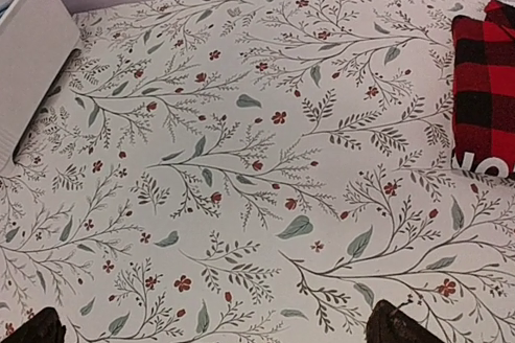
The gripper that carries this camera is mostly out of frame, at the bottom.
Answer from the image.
How far to the side of the end effector does the red plaid shirt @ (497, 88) lie? A rough figure will do.
Relative to the jaws, the side-to-side position of the red plaid shirt is 27cm right.
Along the approach direction, how far is the red plaid shirt past the fingertips? A rough figure will do.
The remaining forward travel before the fingers are even with the red plaid shirt is 19cm.
I'm the arm. In my wrist camera, how far is the red plaid shirt above or below where I'm pointing? A rough figure will do.
Looking through the wrist camera, the vertical separation between the gripper's forward line and the red plaid shirt is 3cm up.
